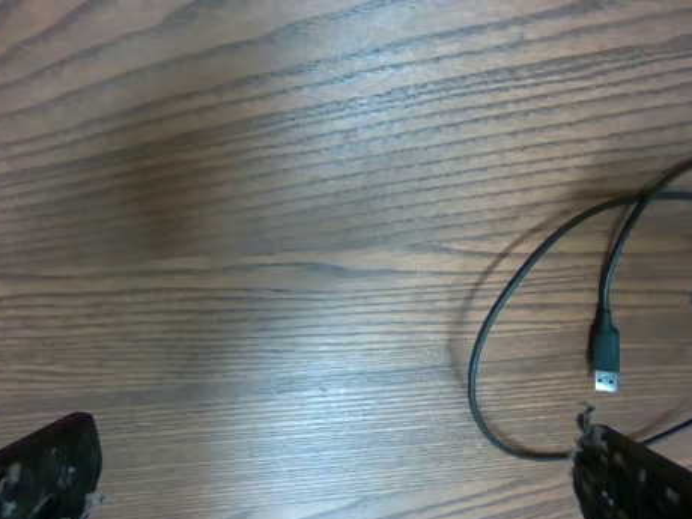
<question>Tell me whether the plug is left or right of the end effector. Answer in a sentence.</question>
<answer>For alignment with the plug, the direction of travel is right.</answer>
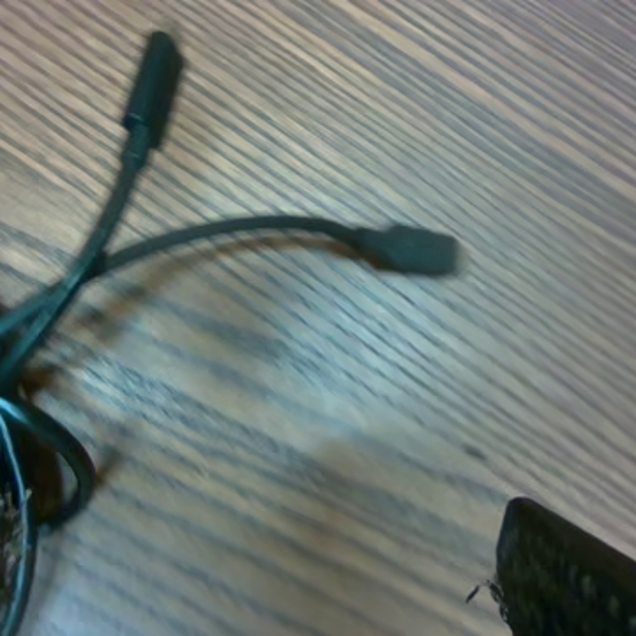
<question>Tell me whether the small plug @ x=408, y=249 is left or right of the end effector. Answer in a sentence.</question>
<answer>For alignment with the small plug @ x=408, y=249, the direction of travel is right.</answer>
